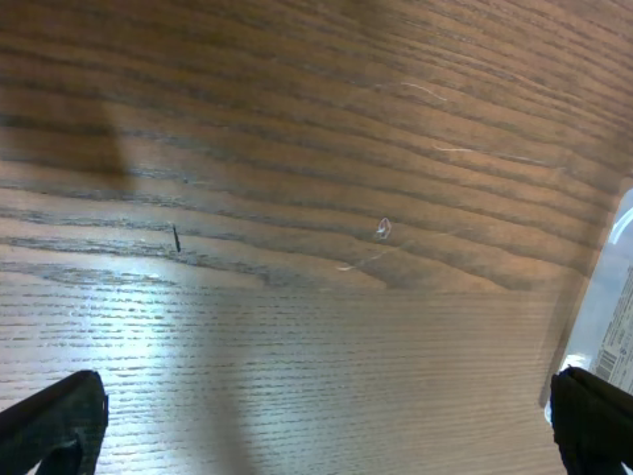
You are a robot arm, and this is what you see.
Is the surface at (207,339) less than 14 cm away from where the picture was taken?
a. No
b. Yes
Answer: a
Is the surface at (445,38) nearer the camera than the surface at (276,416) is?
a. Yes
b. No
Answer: a
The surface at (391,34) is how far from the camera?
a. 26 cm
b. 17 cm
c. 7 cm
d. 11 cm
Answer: b
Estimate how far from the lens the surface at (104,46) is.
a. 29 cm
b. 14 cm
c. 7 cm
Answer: b
